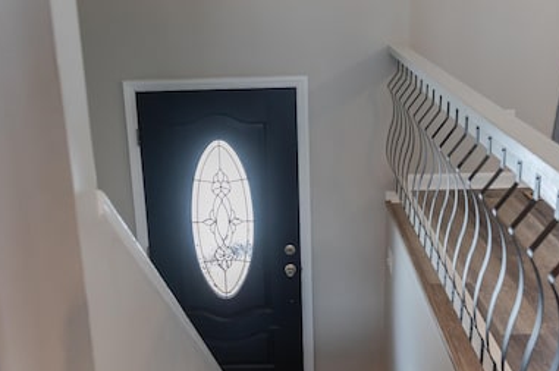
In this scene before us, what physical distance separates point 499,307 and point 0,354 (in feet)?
6.01

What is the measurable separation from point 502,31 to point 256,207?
6.17 feet

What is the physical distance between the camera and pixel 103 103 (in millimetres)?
3562

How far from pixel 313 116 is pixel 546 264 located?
151cm

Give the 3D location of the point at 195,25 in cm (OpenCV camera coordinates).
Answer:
(-48, -92, 338)

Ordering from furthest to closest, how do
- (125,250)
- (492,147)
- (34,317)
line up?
(492,147), (125,250), (34,317)

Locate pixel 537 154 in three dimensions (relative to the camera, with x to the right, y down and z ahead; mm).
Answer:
(555, -68, 1291)

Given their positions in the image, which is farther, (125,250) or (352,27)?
(352,27)

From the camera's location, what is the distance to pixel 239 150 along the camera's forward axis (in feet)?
12.0

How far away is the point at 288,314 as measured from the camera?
397cm

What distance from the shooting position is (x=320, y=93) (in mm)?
3473

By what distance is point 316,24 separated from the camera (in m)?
3.36

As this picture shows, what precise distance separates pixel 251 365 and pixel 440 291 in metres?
2.00

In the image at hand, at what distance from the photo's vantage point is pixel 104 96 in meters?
3.55

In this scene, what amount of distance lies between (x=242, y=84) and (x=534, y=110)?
1875mm

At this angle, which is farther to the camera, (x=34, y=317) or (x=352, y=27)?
(x=352, y=27)

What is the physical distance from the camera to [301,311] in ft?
13.0

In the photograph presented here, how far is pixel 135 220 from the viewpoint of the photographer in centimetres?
377

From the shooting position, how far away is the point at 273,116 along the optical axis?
3.52 metres

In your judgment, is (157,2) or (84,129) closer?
(84,129)

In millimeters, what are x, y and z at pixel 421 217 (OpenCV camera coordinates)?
(679, 150, 2886)

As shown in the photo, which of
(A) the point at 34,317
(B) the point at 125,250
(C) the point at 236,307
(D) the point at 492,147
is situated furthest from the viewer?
(C) the point at 236,307

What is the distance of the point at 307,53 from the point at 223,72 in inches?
19.7
